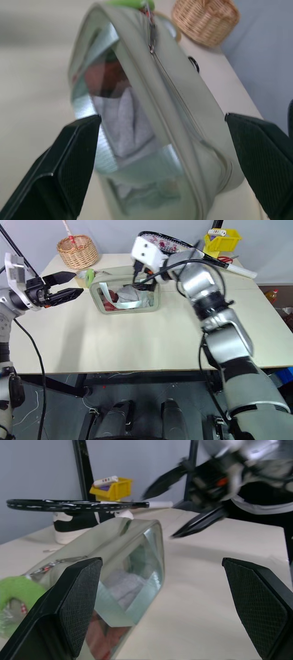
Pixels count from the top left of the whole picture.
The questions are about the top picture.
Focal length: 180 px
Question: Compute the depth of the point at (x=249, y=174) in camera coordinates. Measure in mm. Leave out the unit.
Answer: 80

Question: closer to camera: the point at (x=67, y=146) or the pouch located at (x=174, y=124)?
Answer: point at (x=67, y=146)

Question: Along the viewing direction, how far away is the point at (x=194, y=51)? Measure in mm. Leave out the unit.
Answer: 541

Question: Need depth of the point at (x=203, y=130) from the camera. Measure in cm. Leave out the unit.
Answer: 14.9

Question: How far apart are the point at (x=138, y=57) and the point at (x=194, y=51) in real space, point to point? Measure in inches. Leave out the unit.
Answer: 18.0

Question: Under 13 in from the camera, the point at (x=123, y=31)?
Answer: Yes.

